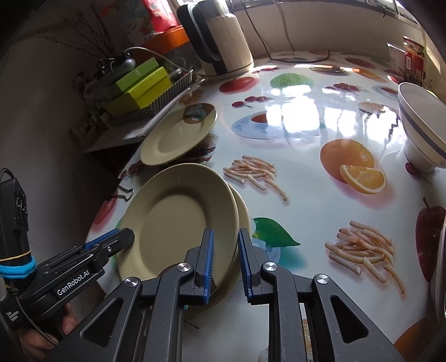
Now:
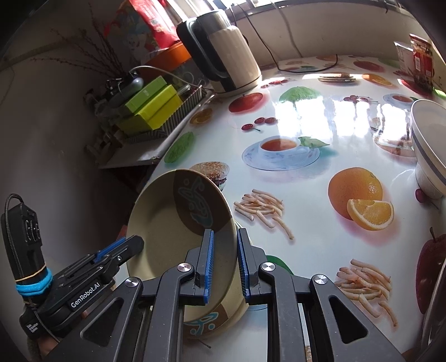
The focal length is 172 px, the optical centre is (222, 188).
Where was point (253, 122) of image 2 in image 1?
[243, 99]
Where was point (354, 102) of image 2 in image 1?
[344, 88]
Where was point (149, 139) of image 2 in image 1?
[136, 119]
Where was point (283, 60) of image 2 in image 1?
[275, 51]
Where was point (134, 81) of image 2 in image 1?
[127, 61]
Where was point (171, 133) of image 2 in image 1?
[159, 113]
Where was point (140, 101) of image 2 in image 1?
[131, 80]
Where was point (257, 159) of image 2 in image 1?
[247, 129]
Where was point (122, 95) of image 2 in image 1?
[113, 74]
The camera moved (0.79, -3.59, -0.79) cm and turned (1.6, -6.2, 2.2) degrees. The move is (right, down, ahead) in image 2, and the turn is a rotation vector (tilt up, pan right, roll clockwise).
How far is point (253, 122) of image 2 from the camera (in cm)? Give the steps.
In image 1: (243, 99)
Lens distortion: too large to triangulate
Estimated depth ≈ 28.4 cm
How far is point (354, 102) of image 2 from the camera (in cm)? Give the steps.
In image 1: (344, 88)
Lens distortion: too large to triangulate
Estimated depth ≈ 19.6 cm
